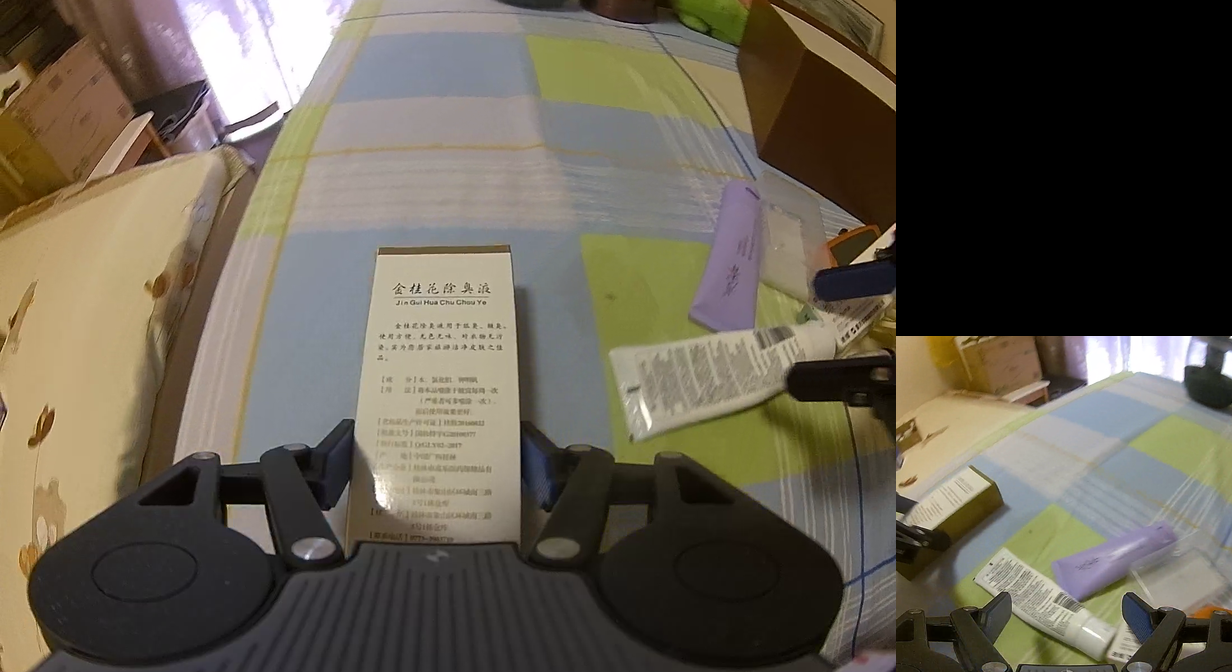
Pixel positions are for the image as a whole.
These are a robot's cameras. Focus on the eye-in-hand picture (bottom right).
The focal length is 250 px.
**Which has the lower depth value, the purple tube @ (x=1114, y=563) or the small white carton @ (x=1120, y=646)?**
the small white carton

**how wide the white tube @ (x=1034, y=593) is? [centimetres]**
3.7 cm

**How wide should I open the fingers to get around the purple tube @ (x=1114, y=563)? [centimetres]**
3.3 cm

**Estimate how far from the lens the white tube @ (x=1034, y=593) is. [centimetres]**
18.8 cm

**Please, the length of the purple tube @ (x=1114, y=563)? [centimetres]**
10.4 cm

